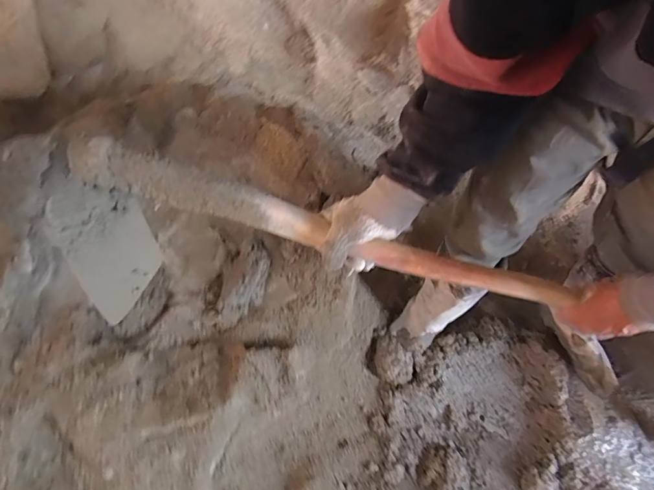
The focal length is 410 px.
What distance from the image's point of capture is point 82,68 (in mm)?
1416

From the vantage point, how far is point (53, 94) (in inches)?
53.71

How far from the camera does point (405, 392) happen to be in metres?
0.951

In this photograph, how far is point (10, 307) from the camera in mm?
877

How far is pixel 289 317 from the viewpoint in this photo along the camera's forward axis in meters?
0.909

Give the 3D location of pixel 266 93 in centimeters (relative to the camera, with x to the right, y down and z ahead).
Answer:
(-21.3, -53.5, 144.0)

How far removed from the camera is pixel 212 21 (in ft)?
4.993

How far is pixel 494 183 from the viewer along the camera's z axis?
23.08 inches

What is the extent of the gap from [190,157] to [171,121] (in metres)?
0.135

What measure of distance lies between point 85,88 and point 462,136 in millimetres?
1444

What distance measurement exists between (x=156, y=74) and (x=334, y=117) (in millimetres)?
674

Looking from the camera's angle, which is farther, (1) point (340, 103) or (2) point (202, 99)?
(1) point (340, 103)

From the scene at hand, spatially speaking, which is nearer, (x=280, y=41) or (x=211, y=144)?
(x=211, y=144)

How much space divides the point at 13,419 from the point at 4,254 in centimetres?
38.4

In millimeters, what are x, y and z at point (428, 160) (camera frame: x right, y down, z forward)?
(111, -92, 447)

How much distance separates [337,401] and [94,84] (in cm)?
133.1

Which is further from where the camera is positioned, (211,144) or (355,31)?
(355,31)

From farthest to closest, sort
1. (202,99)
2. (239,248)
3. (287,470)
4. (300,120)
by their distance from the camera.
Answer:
1. (202,99)
2. (300,120)
3. (239,248)
4. (287,470)

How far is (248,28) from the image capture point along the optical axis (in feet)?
5.116

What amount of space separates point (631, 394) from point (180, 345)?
1049mm

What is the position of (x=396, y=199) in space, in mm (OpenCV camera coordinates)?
(83, -55, 490)

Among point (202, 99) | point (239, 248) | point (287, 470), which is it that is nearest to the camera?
point (287, 470)

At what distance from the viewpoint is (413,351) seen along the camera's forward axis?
0.955m
